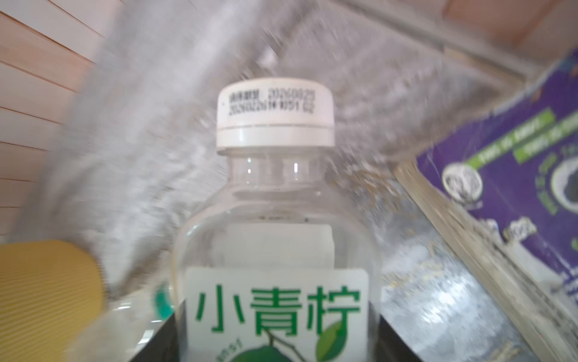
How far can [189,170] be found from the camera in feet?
0.82

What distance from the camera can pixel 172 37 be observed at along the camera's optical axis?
28.1 cm

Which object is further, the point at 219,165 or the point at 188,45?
the point at 188,45

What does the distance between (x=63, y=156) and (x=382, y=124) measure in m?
0.52

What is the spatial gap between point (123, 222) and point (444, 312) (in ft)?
1.22

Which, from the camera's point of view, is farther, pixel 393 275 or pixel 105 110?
pixel 105 110

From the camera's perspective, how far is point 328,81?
0.19 meters

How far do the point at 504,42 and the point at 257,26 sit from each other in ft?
0.76

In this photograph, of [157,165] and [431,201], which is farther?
[157,165]

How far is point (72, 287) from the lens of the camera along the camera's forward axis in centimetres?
26.4

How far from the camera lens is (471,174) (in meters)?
0.12

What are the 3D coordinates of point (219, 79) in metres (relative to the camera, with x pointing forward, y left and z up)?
(0.244, 0.070, 0.111)

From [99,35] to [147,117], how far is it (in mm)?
210

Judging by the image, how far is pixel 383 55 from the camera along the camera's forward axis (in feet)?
0.58

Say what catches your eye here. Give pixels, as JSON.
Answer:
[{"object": "white-capped bottle", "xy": [275, 238]}]

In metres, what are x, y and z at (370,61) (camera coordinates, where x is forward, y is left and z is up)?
(0.181, -0.084, 0.098)

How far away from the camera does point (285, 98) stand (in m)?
0.06

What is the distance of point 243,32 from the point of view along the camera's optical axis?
23.6 centimetres
